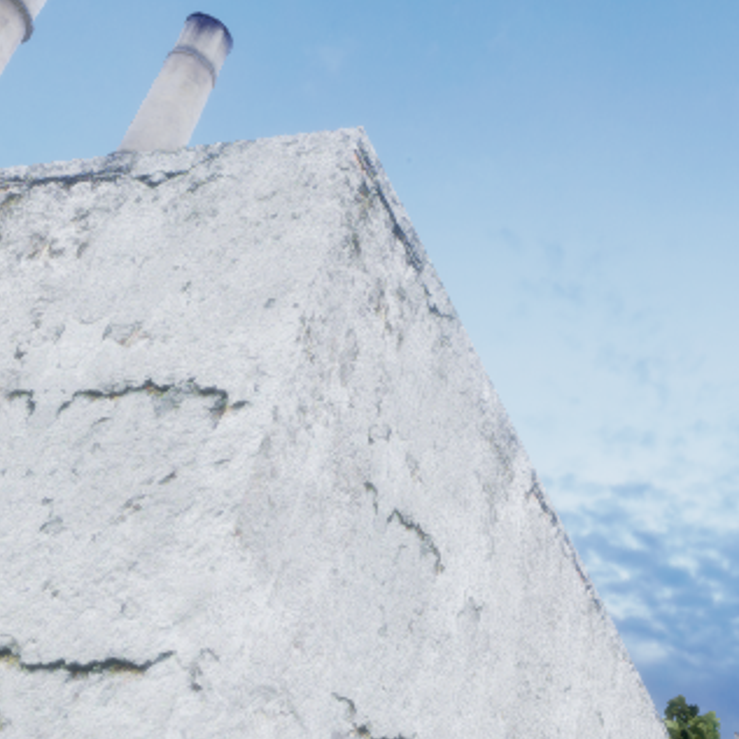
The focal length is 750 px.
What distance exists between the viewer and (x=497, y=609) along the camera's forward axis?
602 centimetres

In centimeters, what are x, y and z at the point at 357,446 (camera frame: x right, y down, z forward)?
(-3, 41, 391)

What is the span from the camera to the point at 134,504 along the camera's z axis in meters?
3.25

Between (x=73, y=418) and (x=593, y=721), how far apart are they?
9.26 metres

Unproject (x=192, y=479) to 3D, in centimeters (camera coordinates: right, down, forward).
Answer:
(-69, 46, 320)

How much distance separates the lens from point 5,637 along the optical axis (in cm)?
314

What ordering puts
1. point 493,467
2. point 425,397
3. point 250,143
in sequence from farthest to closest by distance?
1. point 493,467
2. point 425,397
3. point 250,143

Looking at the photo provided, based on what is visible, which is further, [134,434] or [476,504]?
[476,504]

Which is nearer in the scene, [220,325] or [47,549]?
[47,549]

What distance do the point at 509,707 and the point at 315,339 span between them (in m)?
4.39

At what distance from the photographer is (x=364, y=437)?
13.1ft

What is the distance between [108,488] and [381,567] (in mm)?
1489

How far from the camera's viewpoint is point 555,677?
26.0ft

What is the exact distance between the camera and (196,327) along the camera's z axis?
370 centimetres

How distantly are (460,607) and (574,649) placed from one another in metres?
4.55

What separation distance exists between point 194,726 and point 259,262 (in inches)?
81.3

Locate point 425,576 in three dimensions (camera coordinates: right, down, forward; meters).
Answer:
(0.37, 1.33, 4.66)

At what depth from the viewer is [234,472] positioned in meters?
3.14

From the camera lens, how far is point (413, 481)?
4528mm

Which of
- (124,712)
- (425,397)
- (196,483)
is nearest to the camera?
(124,712)

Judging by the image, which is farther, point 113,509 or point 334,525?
point 334,525

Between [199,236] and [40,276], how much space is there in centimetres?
94

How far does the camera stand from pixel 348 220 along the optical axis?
3883 millimetres
